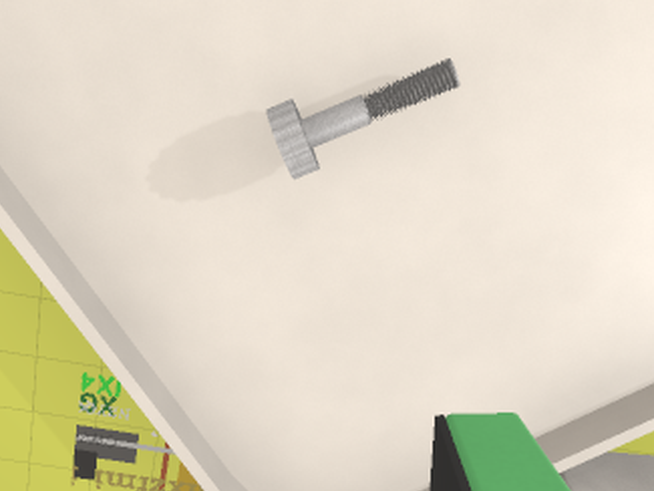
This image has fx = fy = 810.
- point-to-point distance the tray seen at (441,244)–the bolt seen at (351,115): 2.5 inches
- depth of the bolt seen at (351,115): 10.2 inches
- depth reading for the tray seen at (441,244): 11.6 inches
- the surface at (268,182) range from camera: 11.1 inches
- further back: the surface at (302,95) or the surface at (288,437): the surface at (288,437)
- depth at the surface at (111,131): 10.8 inches
